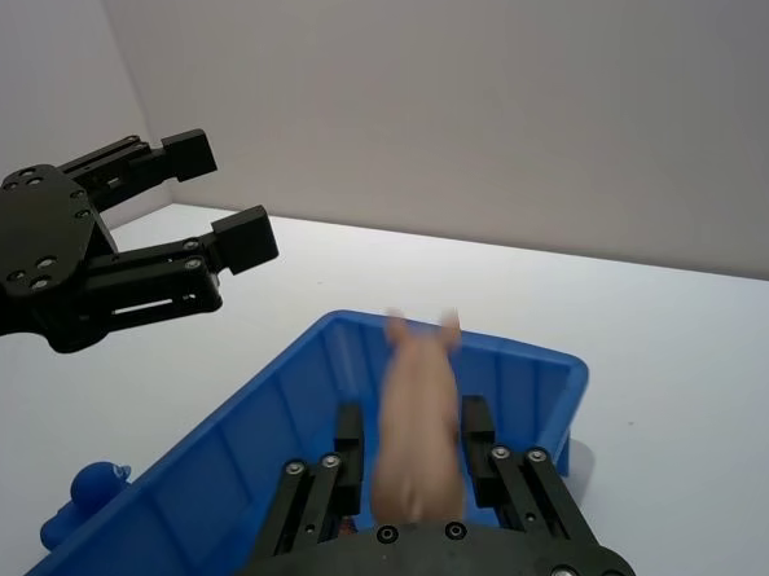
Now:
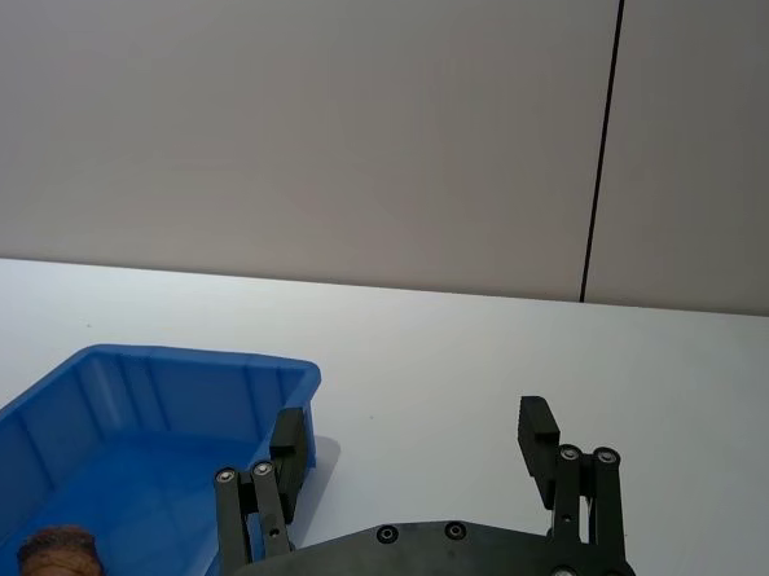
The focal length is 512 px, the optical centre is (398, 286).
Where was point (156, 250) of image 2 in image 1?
[377, 210]
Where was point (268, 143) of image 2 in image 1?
[506, 93]
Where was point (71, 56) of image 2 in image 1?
[312, 14]
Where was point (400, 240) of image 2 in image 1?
[656, 207]
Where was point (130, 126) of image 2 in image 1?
[361, 82]
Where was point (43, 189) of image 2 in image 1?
[280, 149]
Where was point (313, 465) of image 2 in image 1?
[565, 472]
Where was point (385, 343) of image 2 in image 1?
[637, 332]
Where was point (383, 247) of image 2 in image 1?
[633, 215]
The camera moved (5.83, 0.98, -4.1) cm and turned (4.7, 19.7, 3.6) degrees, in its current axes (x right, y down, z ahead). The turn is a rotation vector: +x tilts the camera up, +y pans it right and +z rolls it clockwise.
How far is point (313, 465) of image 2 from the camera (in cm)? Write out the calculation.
In image 1: (565, 472)
Lens distortion: small
With the camera's turn undone = (565, 472) rotated by (-4.7, -19.7, -3.6) degrees = (398, 505)
Parallax in x = 398 - 313 = 85 px
Pixels from centre = 398 - 398 = 0 px
Depth = (focal length * move right - pixels from centre * move ahead) / parallax = (512 * 5.83 - 0 * (-4.1)) / 85 = (2984.96 - 0) / 85 = 2984.96 / 85 = 35.1 cm
